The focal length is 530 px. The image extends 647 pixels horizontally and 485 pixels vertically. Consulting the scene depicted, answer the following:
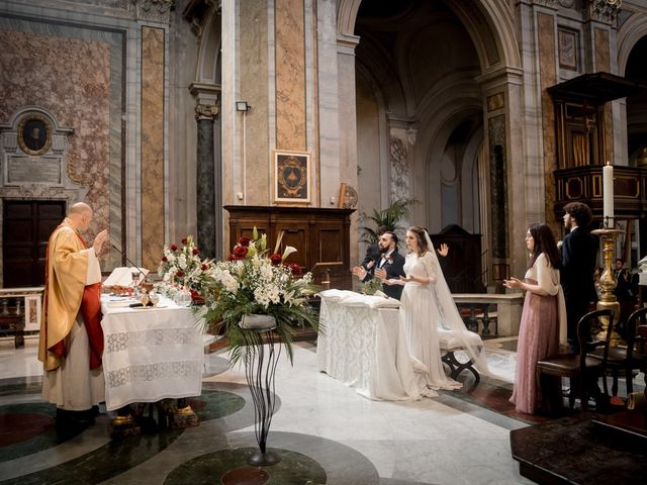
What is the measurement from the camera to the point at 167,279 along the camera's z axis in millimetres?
5266

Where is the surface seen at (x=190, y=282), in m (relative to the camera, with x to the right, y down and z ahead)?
(-1.28, 0.38, 5.08)

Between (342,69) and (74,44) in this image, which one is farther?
(74,44)

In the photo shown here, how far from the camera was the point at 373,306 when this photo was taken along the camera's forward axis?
5117 millimetres

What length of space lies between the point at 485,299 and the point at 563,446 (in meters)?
5.74

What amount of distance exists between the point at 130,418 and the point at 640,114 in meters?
21.3

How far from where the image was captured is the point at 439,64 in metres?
16.0

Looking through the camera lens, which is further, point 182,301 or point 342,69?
point 342,69

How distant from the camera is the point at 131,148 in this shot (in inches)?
492

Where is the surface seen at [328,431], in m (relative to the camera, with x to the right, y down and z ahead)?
(0.04, 1.52, 4.25)

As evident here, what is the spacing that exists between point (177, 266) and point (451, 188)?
13.6 m

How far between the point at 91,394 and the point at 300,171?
18.8 feet

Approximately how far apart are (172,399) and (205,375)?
170 centimetres

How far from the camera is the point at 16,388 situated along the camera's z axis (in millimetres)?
5699

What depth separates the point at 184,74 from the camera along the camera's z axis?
1344cm

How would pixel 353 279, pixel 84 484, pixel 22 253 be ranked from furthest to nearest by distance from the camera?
pixel 22 253 > pixel 353 279 > pixel 84 484

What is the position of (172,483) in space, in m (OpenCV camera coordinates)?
(-0.95, 1.52, 3.33)

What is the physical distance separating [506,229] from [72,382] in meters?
10.3

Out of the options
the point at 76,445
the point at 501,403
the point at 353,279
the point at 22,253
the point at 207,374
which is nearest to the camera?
the point at 76,445

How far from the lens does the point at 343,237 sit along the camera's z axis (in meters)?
9.74

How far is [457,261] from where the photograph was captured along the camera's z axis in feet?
48.7

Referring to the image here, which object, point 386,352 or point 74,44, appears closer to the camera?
point 386,352

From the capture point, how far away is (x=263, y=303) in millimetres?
3406
